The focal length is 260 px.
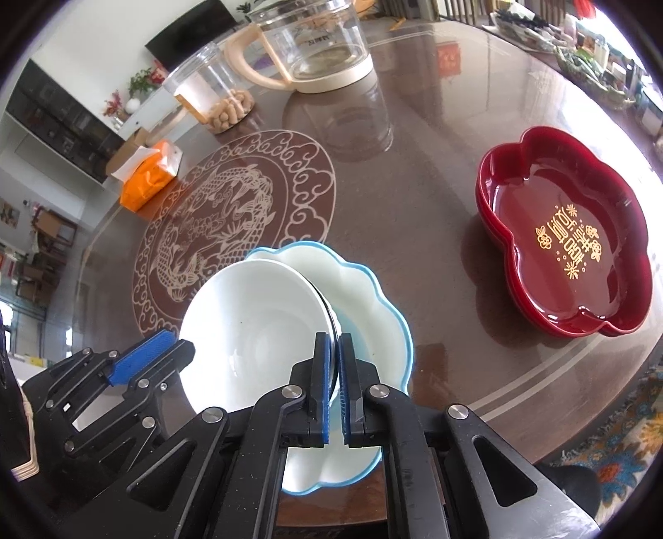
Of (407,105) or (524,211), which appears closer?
(524,211)

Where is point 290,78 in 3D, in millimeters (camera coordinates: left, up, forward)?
(61, 319, 326)

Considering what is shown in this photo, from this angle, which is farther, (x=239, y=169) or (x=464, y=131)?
(x=239, y=169)

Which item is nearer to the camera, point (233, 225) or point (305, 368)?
point (305, 368)

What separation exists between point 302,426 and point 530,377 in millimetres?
178

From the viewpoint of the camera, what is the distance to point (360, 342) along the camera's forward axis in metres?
0.151

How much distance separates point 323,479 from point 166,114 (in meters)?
3.168

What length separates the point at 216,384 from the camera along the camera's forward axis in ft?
0.513

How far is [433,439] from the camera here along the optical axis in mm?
65

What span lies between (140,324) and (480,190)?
435 millimetres

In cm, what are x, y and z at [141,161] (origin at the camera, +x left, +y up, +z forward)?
(35.5, 21.6, 35.7)

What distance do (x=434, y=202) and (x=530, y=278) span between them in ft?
0.358

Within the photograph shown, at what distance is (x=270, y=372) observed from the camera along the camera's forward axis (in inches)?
6.23

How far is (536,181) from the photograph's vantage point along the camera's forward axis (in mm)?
158

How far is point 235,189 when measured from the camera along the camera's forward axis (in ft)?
1.022

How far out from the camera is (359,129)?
273mm

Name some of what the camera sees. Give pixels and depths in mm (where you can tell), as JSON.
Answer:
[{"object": "glass kettle", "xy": [315, 46]}, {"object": "orange tissue pack", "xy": [149, 183], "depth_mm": 382}, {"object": "dark red flower-shaped dish", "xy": [568, 241]}, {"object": "white bowl", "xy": [249, 324], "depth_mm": 169}]

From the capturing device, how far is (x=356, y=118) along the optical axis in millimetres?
283
